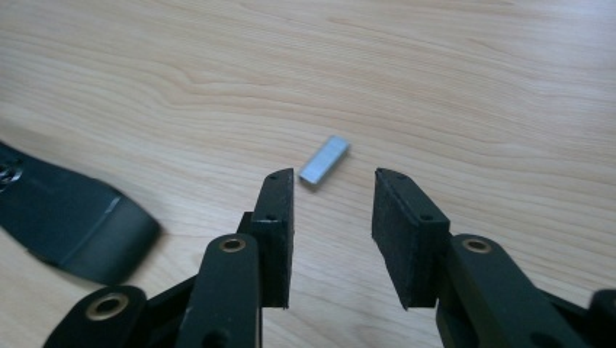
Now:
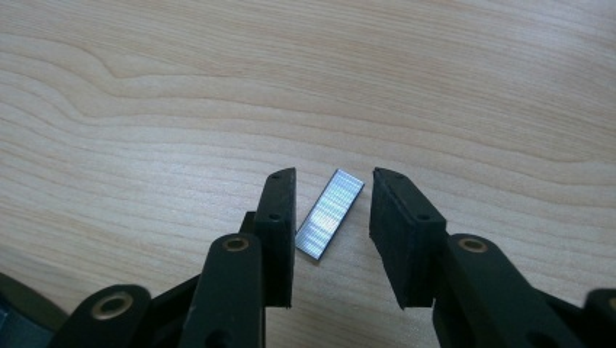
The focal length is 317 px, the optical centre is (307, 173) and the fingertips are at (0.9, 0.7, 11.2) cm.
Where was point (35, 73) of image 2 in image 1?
[144, 78]
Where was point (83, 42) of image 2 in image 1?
[175, 63]
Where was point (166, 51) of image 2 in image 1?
[228, 69]
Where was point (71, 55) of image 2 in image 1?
[167, 70]
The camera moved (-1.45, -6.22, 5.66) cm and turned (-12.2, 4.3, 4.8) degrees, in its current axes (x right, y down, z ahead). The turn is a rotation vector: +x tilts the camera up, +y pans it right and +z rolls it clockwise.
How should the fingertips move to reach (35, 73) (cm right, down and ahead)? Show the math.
Match in image 1: (144, 78)
Lens distortion: small
Without the rotation = (144, 78) rotated by (12.2, -4.3, -4.8) degrees = (84, 9)
Shift in y = 9 - 73 = -64 px
Pixels from centre = 9 - 173 = -164 px
Depth = (focal length · move down - pixels from centre · move ahead) / shift = (317 · (-6.22) - (-164) · 5.66) / (-64) = (-1971.74 - (-928.24)) / (-64) = -1043.5 / (-64) = 16.3 cm
Right of the camera = (x - centre x) · depth / focal length = (35 - 307) · 16.3 / 317 = -14.0 cm
Down from the camera = (y - centre y) · depth / focal length = (73 - 173) · 16.3 / 317 = -5.1 cm
Offset = (right, down, depth) - fingertips = (-14.0, -5.1, 16.3) - (0.9, 0.7, 11.2) = (-14.9, -5.8, 5.1) cm
Would closing now pinch that exact spot? no
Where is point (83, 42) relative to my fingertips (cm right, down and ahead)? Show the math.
Match in image 1: (175, 63)
Lens distortion: small
Without the rotation = (175, 63) rotated by (12.2, -4.3, -4.8) degrees = (117, -11)
Shift in y = -11 - 42 = -53 px
Pixels from centre = -11 - 173 = -184 px
Depth = (focal length · move down - pixels from centre · move ahead) / shift = (317 · (-6.22) - (-184) · 5.66) / (-53) = (-1971.74 - (-1041.44)) / (-53) = -930.3 / (-53) = 17.6 cm
Right of the camera ≈ -12.6 cm
Down from the camera ≈ -7.3 cm
Offset = (right, down, depth) - fingertips = (-12.6, -7.3, 17.6) - (0.9, 0.7, 11.2) = (-13.5, -8.0, 6.4) cm
Would closing now pinch that exact spot? no
